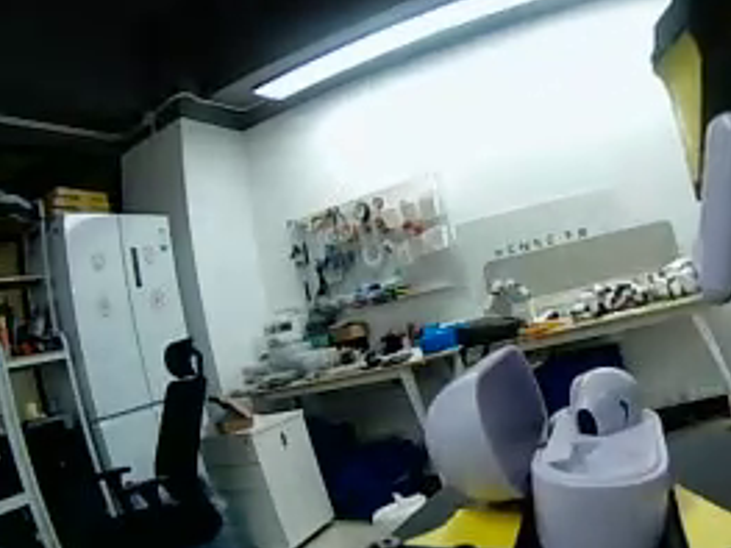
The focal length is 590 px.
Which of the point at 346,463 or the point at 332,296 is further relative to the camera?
the point at 332,296

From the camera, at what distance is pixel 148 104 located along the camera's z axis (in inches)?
153.43

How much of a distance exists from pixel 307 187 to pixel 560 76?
1802 millimetres

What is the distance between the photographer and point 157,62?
158.62 inches

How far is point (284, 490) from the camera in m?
2.694

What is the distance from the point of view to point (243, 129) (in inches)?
169.23

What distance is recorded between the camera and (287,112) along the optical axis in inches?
161.06

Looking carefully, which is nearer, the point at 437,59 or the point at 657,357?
the point at 657,357

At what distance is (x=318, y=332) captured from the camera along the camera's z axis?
3.750 metres

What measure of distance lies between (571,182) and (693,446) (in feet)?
8.708

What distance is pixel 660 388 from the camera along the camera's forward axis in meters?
2.685

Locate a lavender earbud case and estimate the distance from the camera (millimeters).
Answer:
[598,510], 76 millimeters

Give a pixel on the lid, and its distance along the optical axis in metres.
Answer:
(487, 421), 0.088 metres

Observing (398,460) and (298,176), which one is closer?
(398,460)

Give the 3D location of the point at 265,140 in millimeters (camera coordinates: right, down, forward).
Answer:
(-777, -933, 4200)

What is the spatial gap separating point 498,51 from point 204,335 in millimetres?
2451

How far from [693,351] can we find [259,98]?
10.671 feet

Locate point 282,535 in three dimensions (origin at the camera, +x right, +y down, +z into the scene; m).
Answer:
(-0.485, 1.192, 2.602)

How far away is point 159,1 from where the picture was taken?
3.593m
